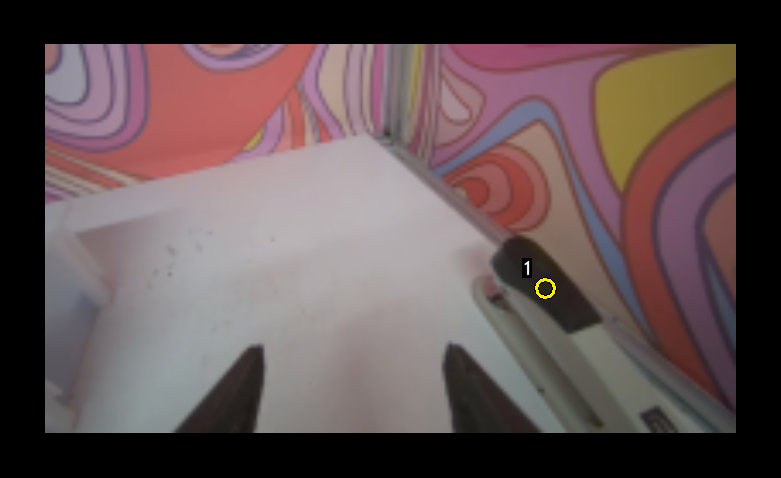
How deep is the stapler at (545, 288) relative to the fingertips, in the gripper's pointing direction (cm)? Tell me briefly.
Around 6.7 cm to go.
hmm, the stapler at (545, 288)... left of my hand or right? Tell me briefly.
Right, as far as I can tell.
